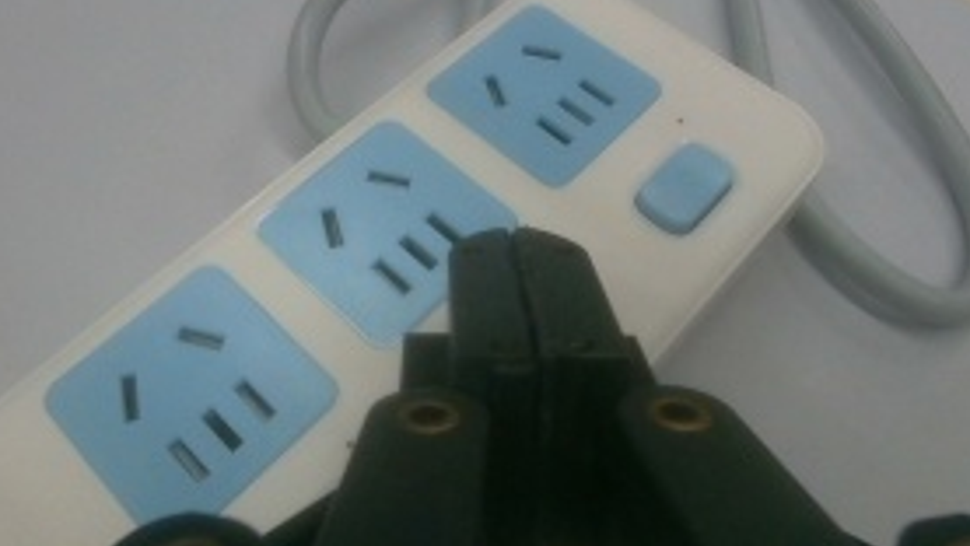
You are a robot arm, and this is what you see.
the blue switch depth from viewpoint (inches) ... 5
